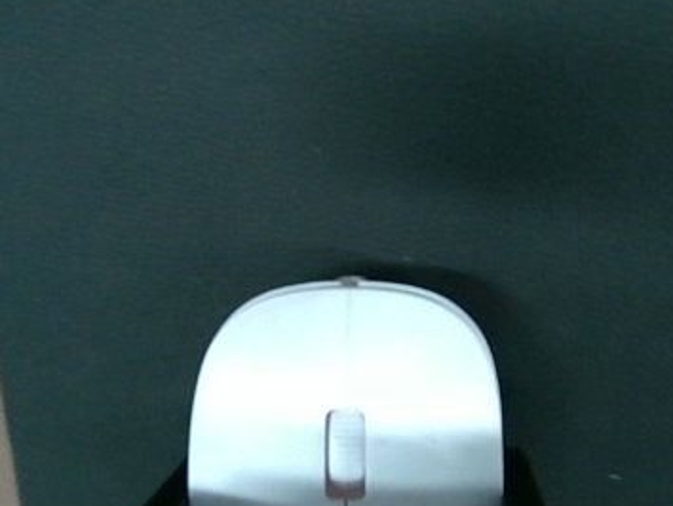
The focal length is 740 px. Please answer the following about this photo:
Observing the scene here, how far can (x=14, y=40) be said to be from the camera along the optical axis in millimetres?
154

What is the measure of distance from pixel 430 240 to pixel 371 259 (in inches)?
0.51

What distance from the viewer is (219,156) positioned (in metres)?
0.153

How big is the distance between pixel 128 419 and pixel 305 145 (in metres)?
0.078

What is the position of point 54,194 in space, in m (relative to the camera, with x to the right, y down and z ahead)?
(-0.060, -0.013, 0.163)

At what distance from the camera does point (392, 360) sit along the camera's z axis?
0.416 feet

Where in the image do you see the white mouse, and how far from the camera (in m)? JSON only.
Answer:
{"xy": [346, 432], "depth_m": 0.127}

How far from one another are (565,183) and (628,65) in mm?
25

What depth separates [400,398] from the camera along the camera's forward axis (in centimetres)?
12.6

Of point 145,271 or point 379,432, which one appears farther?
point 145,271

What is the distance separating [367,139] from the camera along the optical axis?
147 mm

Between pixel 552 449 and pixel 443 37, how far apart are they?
0.091 m

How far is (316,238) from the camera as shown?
0.507 feet

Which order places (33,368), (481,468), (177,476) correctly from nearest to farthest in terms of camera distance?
(481,468) → (177,476) → (33,368)

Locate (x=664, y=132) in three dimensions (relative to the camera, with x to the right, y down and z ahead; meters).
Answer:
(0.063, -0.023, 0.136)

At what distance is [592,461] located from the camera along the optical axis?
15.9 centimetres

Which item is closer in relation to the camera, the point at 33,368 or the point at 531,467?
the point at 531,467

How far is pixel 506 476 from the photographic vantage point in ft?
0.467
